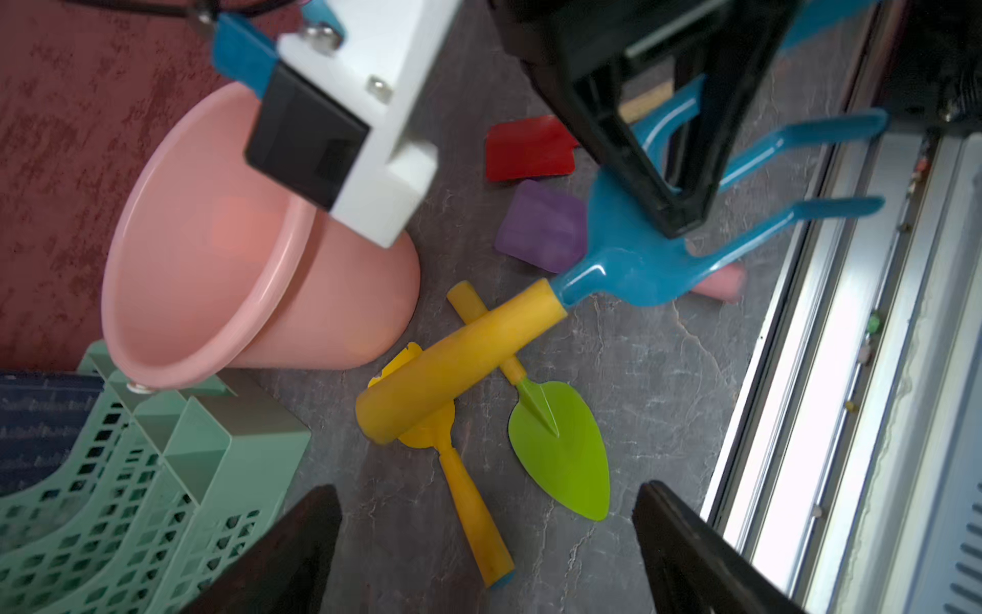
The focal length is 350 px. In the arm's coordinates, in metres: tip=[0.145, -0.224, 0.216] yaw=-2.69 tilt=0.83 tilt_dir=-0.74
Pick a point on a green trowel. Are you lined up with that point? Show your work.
Green trowel: at (554, 431)
Going straight down, the gripper lands at: (584, 443)
Gap right in the picture ≈ -0.025 m
Gap up in the picture ≈ 0.008 m
Picture right, in the arm's axes = (cos(yaw), sin(yaw)) = (cos(-2.69), sin(-2.69)) = (-0.900, -0.436)
Picture up, in the arm's axes = (-sin(yaw), cos(yaw)) = (0.436, -0.900)
Move = gap right · picture right + gap up · picture up = -0.025 · (-0.900, -0.436) + 0.008 · (0.436, -0.900) = (0.026, 0.004) m
Target = tip + move = (0.145, -0.224) + (0.026, 0.004) = (0.171, -0.220) m
Distance to move = √(0.026² + 0.004²) = 0.026 m
Lined up (within 0.02 m)? 0.026 ≥ 0.02, so no
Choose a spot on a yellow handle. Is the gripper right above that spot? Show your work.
Yellow handle: at (465, 356)
Going straight down, the gripper lands at: (584, 443)
Gap right in the picture ≈ -0.021 m
Gap up in the picture ≈ 0.041 m
Picture right, in the arm's axes = (cos(yaw), sin(yaw)) = (cos(-2.69), sin(-2.69)) = (-0.900, -0.436)
Picture up, in the arm's axes = (-sin(yaw), cos(yaw)) = (0.436, -0.900)
Move = gap right · picture right + gap up · picture up = -0.021 · (-0.900, -0.436) + 0.041 · (0.436, -0.900) = (0.037, -0.028) m
Target = tip + move = (0.145, -0.224) + (0.037, -0.028) = (0.182, -0.252) m
Distance to move = √(0.037² + (-0.028)²) = 0.046 m
Lined up (within 0.02 m)? 0.046 ≥ 0.02, so no
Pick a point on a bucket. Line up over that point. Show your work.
Bucket: at (240, 280)
Going straight down, the gripper lands at: (584, 443)
Gap right in the picture ≈ -0.308 m
Gap up in the picture ≈ 0.143 m
Picture right, in the arm's axes = (cos(yaw), sin(yaw)) = (cos(-2.69), sin(-2.69)) = (-0.900, -0.436)
Picture up, in the arm's axes = (-sin(yaw), cos(yaw)) = (0.436, -0.900)
Move = gap right · picture right + gap up · picture up = -0.308 · (-0.900, -0.436) + 0.143 · (0.436, -0.900) = (0.340, 0.006) m
Target = tip + move = (0.145, -0.224) + (0.340, 0.006) = (0.485, -0.218) m
Distance to move = √(0.340² + 0.006²) = 0.340 m
Already lined up (within 0.02 m)? 0.340 ≥ 0.02, so no
